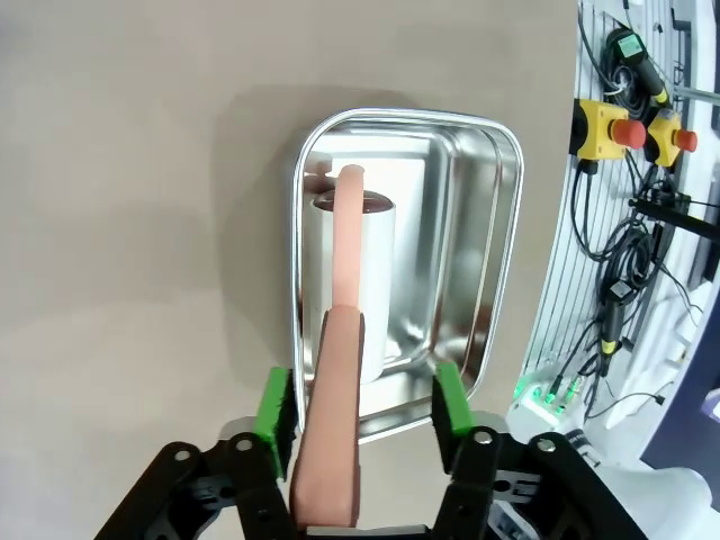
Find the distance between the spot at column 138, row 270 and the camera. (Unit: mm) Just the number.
195
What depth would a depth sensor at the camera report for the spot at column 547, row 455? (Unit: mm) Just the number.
95
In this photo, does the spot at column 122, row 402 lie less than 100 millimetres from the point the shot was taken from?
no
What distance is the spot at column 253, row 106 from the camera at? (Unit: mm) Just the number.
190
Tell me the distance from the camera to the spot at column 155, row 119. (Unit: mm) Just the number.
172
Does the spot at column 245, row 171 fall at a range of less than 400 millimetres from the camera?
yes
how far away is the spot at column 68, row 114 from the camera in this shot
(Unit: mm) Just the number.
150
